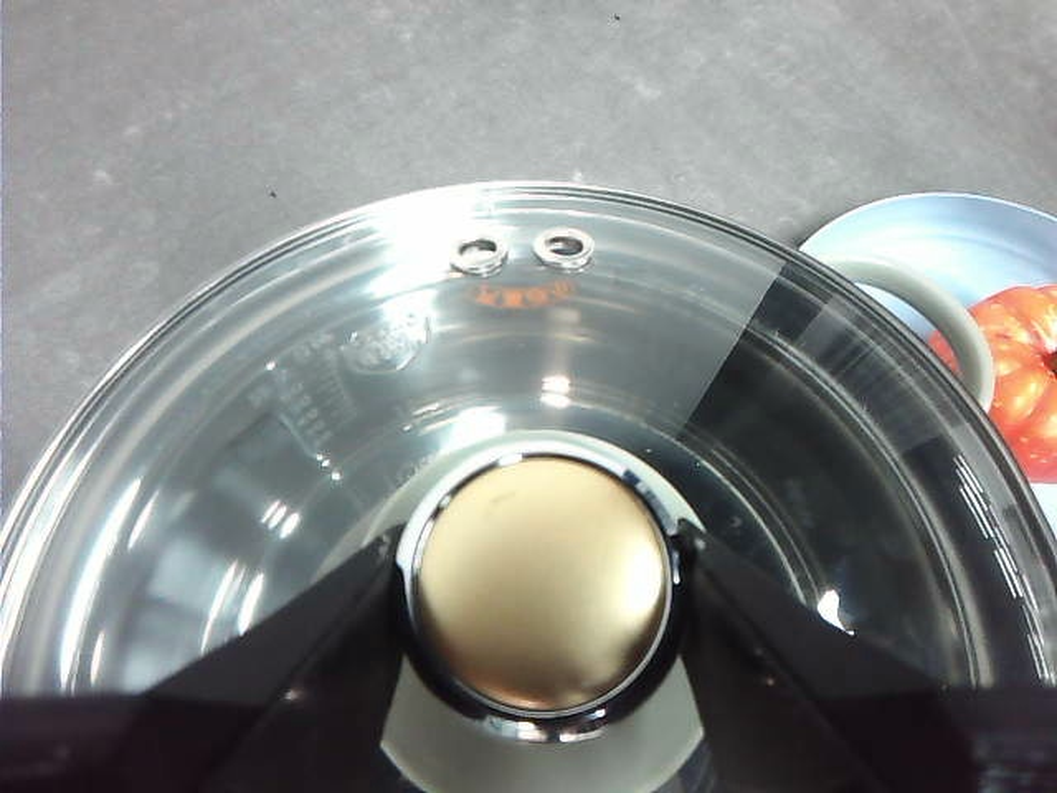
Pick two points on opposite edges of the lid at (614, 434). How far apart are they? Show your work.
Actual size ≈ 23.2 cm
Edge pixels: (55, 441), (992, 430)
Apparent size = √((992 − 55)² + (441 − 430)²) = 937 px
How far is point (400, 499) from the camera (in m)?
0.162
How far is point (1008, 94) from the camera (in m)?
0.428
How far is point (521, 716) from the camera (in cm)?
10.4
